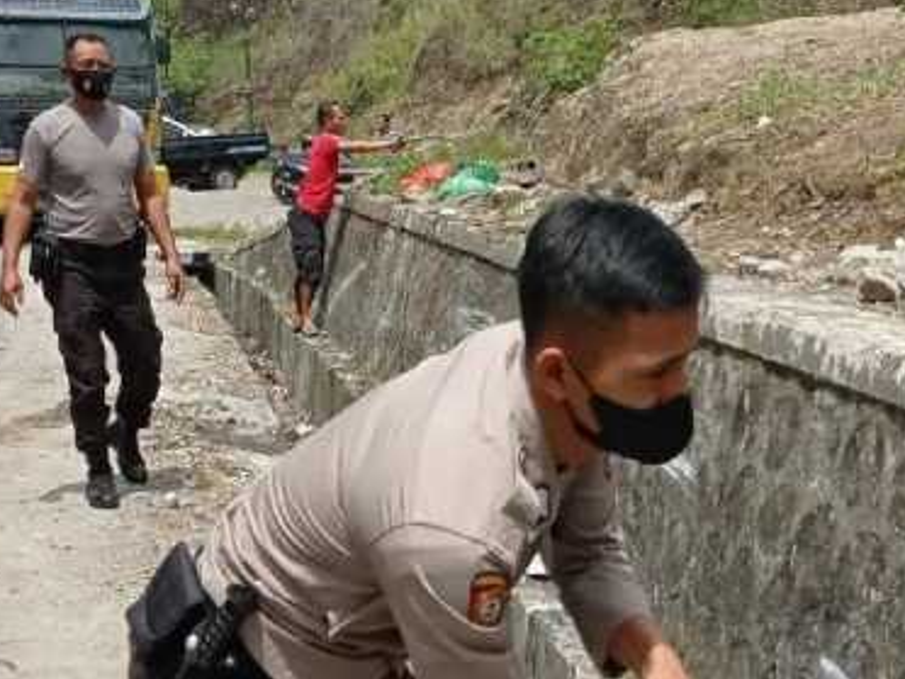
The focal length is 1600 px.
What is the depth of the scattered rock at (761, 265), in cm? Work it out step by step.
Edges: (737, 264), (791, 269)
Real size ≈ 19.6 cm
Size in pixels = √((791 - 737)² + (269 - 264)²) = 54 px
Depth = focal length · real size / size in pixels = 1600 · 19.6 / 54 = 580.7 cm
